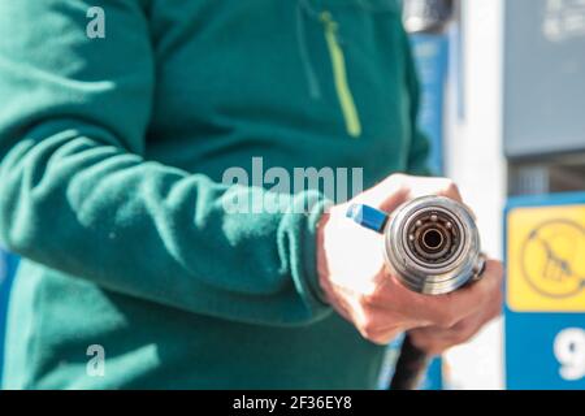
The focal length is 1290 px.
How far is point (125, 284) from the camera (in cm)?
106.6
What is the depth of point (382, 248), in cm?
92.8
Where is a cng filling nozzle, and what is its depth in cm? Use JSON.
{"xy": [425, 259], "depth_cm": 91.7}
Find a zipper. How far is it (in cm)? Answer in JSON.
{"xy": [341, 76], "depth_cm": 128.4}
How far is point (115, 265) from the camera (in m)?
1.055
